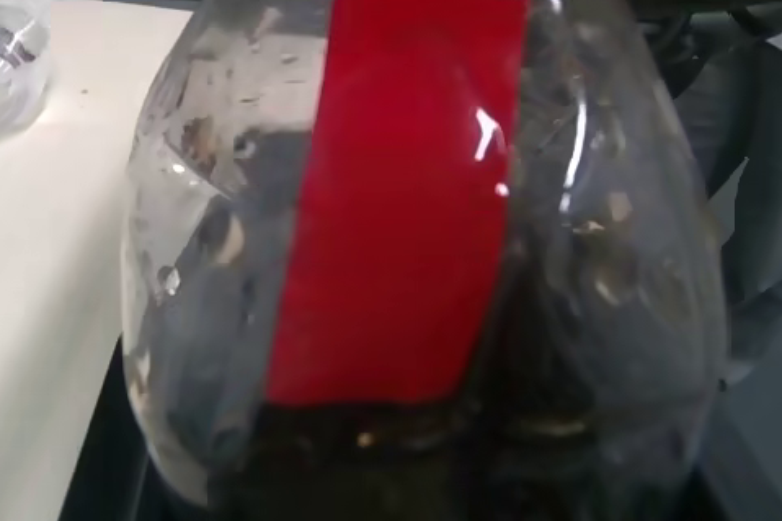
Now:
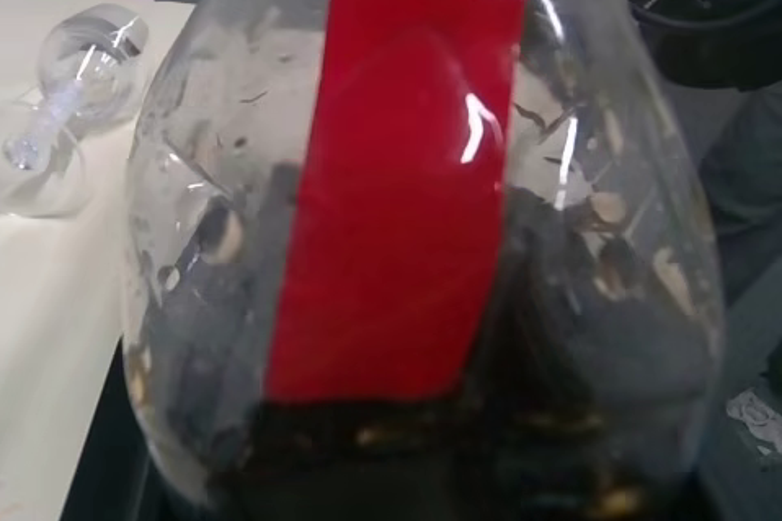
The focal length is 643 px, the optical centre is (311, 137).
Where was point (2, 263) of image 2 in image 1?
out of view
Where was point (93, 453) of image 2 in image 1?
on the gripper
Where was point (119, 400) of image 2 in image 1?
on the gripper
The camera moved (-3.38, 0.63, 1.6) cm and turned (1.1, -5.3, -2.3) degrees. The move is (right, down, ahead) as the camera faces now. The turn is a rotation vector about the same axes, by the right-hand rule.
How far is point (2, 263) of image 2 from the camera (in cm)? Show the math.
Match in image 1: out of view, so can't triangulate
Depth by eye ≈ 30.3 cm
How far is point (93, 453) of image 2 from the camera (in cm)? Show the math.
Match in image 1: it moves with the camera, so can't triangulate
Depth by eye ≈ 6.0 cm
